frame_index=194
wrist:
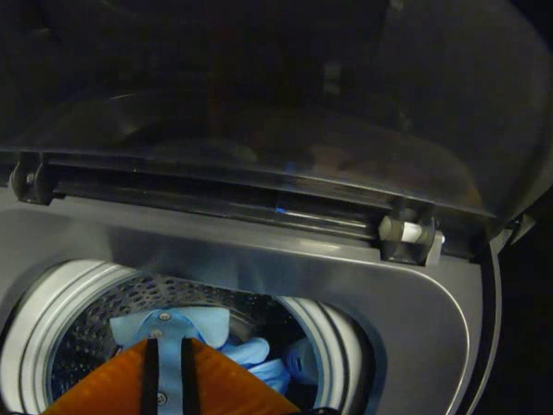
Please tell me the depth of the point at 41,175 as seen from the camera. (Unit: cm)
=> About 15 centimeters
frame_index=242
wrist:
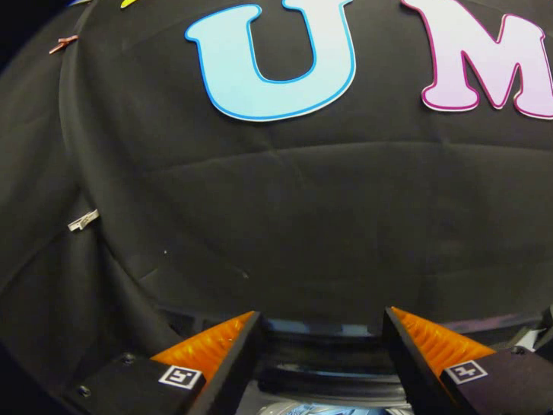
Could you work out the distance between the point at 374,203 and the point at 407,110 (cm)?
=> About 22 centimeters
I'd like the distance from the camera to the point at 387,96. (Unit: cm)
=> About 36 centimeters
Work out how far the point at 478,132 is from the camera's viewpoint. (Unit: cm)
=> About 33 centimeters
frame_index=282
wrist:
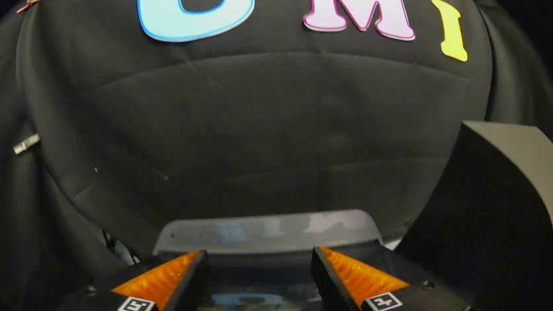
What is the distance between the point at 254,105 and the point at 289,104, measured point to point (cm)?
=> About 7 centimeters
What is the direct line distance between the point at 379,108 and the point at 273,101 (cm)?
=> About 24 centimeters
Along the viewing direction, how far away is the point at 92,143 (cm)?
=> About 37 centimeters
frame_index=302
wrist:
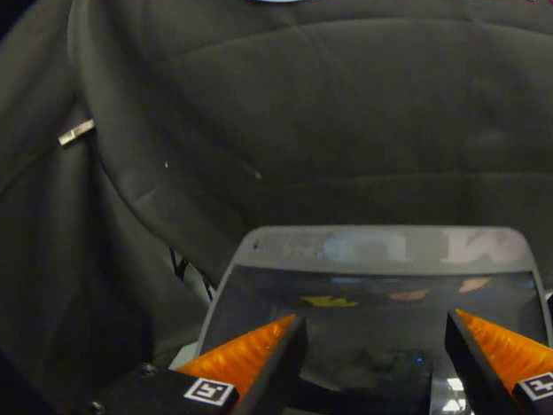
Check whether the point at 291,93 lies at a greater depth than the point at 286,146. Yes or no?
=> No
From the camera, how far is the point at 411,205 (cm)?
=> About 45 centimeters
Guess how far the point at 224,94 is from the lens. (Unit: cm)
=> About 42 centimeters
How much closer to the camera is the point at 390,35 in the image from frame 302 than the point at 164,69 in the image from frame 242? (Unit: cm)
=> 15 centimeters
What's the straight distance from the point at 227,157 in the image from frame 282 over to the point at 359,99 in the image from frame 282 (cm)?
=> About 31 centimeters
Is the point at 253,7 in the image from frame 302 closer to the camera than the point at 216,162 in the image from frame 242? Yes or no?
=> Yes
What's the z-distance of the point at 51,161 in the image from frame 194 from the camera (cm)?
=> About 15 centimeters
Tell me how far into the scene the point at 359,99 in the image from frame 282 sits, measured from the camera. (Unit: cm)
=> About 41 centimeters
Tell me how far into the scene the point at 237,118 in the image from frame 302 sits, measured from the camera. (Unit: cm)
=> About 44 centimeters
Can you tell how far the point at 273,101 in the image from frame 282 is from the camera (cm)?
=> About 39 centimeters
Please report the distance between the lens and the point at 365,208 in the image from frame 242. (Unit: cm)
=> About 47 centimeters
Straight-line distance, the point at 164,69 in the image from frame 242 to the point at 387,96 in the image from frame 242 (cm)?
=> About 50 centimeters
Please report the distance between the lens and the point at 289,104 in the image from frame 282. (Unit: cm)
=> About 40 centimeters
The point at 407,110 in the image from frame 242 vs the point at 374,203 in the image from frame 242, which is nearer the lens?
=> The point at 407,110 in the image from frame 242
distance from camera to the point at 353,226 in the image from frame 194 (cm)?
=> About 18 centimeters
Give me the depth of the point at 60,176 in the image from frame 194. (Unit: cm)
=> About 16 centimeters
